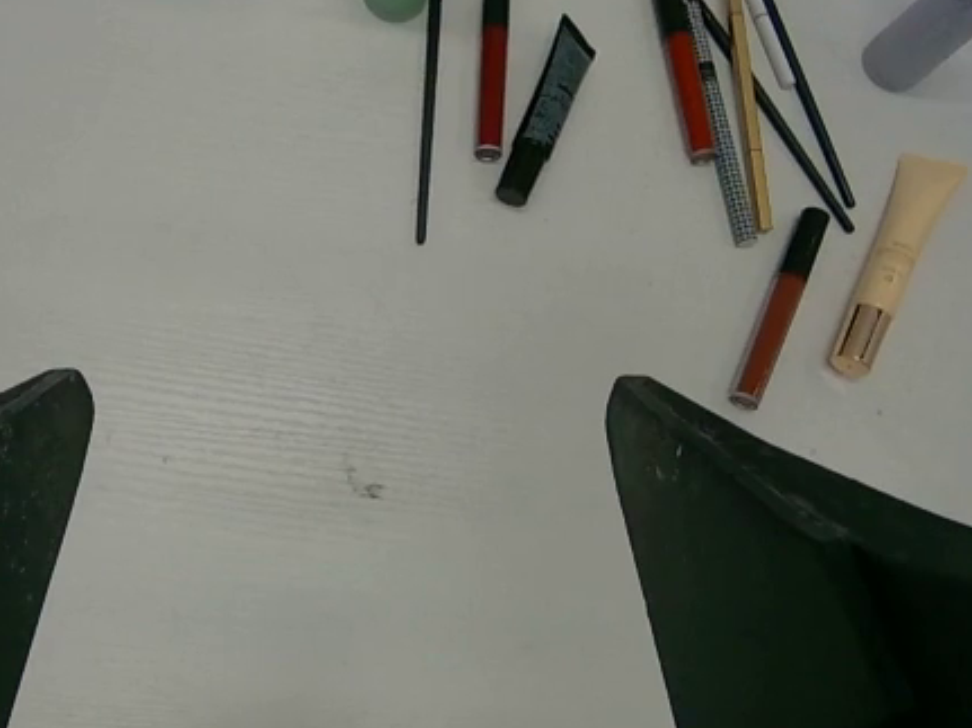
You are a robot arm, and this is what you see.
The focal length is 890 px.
Operator: To centre the gold cap at (853,354) by trimming the frame, which side should I trim, left or right?
A: right B: left
Robot: B: left
Operator: In image coordinates where y increases downward, which object has the smaller y value: the black cap at (813,219) or the gold cap at (853,354)?
A: the gold cap B: the black cap
Robot: B: the black cap
Operator: If a scanner read this picture from top to bottom, which of the tan tube or the gold cap at (853,354) would get scanned first?
A: the tan tube B: the gold cap
Robot: A: the tan tube
Operator: Would a small rightward shift of the gripper, as seen by the wrist camera, take it toward or away from the tan tube?
A: away from B: toward
Robot: B: toward
Operator: If I push the tan tube from its left side, will it move away from the centre or toward the centre of the photo?
A: away from the centre B: toward the centre
Robot: A: away from the centre
